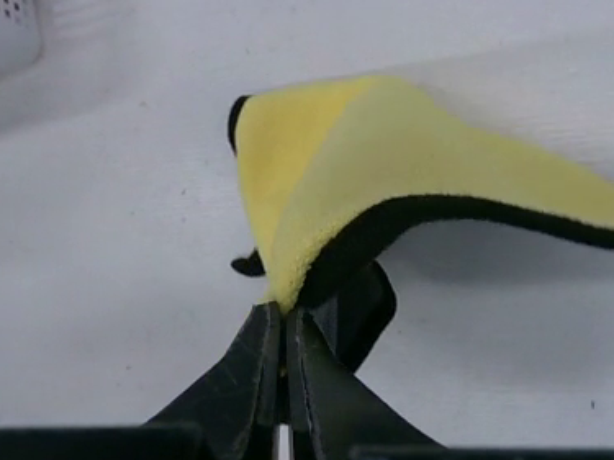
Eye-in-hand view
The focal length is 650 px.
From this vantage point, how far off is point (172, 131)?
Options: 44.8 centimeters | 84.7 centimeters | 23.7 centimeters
44.8 centimeters
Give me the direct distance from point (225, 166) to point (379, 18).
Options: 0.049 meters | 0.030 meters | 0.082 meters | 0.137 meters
0.137 meters
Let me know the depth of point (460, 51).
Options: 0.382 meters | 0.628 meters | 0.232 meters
0.382 meters
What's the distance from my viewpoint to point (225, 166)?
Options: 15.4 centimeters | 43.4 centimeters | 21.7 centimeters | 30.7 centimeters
43.4 centimeters
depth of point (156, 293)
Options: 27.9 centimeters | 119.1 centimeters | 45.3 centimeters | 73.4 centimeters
45.3 centimeters
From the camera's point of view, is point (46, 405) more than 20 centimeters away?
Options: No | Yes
Yes
